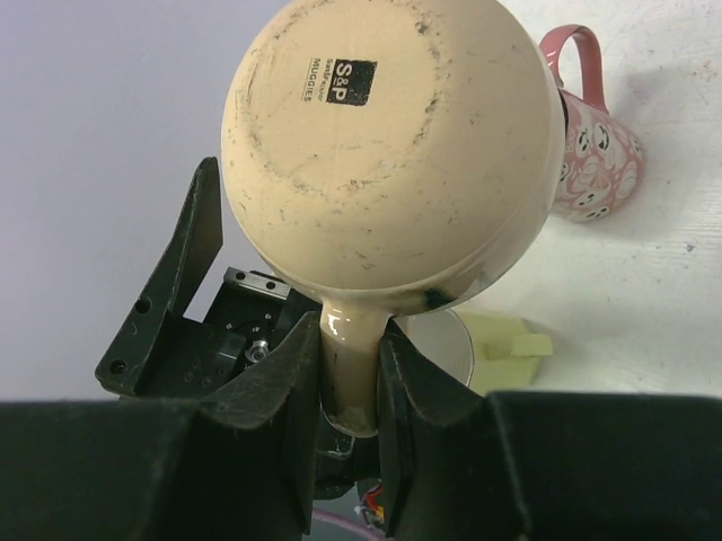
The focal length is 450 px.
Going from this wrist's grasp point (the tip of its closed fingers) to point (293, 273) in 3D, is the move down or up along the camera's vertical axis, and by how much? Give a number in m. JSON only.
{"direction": "up", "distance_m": 0.018}

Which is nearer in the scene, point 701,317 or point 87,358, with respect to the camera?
point 701,317

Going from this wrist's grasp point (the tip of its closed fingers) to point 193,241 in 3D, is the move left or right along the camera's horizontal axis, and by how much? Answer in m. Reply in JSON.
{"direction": "left", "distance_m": 0.082}

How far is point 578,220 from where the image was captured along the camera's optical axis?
36.4 centimetres

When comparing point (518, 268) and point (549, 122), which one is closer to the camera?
point (549, 122)

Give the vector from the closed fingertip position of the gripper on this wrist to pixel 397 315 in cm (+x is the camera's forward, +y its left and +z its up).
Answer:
(-2.1, -1.4, 0.5)

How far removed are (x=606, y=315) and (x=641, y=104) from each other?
168 mm

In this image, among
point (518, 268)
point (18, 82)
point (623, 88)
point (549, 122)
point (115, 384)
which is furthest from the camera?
point (18, 82)

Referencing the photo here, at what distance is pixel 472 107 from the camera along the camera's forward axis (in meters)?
0.10

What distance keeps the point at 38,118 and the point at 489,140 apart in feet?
2.04

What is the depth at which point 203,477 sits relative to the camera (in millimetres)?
43

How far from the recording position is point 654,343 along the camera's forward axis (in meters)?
0.33

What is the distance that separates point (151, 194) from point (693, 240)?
24.35 inches

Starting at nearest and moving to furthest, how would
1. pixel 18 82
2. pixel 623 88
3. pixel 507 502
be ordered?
1. pixel 507 502
2. pixel 623 88
3. pixel 18 82

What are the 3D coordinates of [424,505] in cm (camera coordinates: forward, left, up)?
(6.6, -1.0, -3.5)

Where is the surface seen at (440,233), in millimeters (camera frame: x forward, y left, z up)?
(106, -19, 8)

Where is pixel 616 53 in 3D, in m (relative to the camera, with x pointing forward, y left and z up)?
(0.363, -0.213, 0.178)

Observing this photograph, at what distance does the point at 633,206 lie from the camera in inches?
13.54

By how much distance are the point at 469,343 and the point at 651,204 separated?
17.4cm

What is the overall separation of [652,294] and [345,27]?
32.0cm

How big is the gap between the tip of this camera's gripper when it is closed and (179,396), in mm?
131

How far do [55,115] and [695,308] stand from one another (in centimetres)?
69.0

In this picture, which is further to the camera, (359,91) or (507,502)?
(359,91)

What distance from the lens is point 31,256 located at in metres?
0.55

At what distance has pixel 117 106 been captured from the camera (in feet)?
1.91

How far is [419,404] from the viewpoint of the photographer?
7.5 cm

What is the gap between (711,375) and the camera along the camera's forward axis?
29.7 cm
